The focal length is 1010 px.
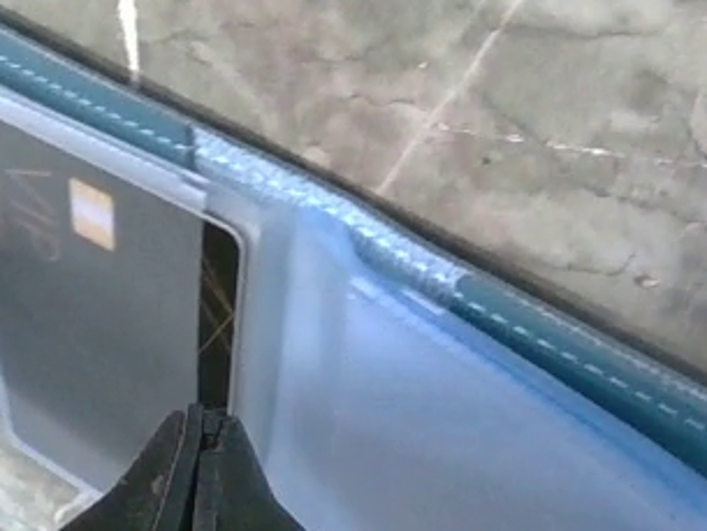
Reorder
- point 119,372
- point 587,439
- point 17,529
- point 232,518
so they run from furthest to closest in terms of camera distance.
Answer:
point 17,529 → point 119,372 → point 587,439 → point 232,518

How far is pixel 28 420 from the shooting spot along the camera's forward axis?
209 millimetres

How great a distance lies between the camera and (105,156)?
148mm

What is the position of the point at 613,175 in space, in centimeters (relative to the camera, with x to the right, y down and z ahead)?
(2.7, -1.0, 11.2)

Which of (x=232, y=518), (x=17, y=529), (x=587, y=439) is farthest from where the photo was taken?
(x=17, y=529)

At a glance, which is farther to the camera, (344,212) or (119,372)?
(119,372)

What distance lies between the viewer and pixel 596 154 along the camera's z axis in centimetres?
11.2

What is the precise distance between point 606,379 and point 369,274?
0.03 metres

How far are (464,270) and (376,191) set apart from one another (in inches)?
0.61

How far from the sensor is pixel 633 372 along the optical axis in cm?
12.0

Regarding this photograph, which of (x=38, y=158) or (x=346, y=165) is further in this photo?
(x=38, y=158)

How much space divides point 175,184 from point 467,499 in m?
0.06

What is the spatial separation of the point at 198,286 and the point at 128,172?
0.02m

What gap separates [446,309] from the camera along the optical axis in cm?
13.2

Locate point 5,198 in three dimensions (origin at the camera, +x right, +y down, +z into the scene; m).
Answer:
(-0.060, -0.012, 0.168)

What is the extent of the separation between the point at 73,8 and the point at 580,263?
83mm

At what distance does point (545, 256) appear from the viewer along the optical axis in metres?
0.12

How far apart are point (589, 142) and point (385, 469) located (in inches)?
2.43

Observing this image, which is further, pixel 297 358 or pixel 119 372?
pixel 119 372

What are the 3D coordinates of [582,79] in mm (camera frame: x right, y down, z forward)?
(23, -19, 108)

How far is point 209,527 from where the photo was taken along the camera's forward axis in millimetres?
95

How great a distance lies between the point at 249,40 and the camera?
0.431 feet

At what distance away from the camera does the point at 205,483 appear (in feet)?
0.36
